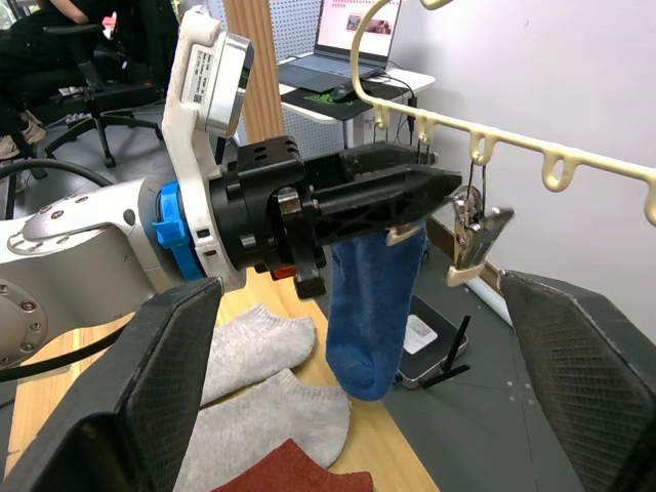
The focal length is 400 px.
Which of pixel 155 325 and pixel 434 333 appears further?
pixel 434 333

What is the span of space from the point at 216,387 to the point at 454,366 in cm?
85.6

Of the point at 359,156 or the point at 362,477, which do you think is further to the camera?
the point at 362,477

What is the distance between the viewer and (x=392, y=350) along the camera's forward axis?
267mm

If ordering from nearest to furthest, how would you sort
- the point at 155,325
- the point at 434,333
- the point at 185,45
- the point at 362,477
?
the point at 155,325 < the point at 185,45 < the point at 362,477 < the point at 434,333

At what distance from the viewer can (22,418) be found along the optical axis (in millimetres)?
335

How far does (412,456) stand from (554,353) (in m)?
0.254

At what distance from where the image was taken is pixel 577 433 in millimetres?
74

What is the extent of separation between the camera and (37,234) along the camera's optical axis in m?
0.159

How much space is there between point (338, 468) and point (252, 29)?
1.156 feet

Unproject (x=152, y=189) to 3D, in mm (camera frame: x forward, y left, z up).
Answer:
(177, 78, 24)

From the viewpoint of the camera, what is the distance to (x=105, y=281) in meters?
0.166

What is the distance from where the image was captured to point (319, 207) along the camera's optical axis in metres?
0.166

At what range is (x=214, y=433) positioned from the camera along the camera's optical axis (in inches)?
11.98

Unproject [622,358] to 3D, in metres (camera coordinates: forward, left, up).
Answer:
(0.063, -0.048, -0.019)

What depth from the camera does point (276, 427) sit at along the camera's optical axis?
12.10 inches

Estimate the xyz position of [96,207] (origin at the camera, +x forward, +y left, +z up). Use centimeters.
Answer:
(16.4, 9.5, 1.5)

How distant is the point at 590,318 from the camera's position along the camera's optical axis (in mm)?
72

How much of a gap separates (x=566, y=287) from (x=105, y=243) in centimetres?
15.9

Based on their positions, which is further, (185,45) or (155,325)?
(185,45)

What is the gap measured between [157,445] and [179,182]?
118 millimetres

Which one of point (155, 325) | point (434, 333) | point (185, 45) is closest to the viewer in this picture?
point (155, 325)

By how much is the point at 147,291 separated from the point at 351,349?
0.489 ft
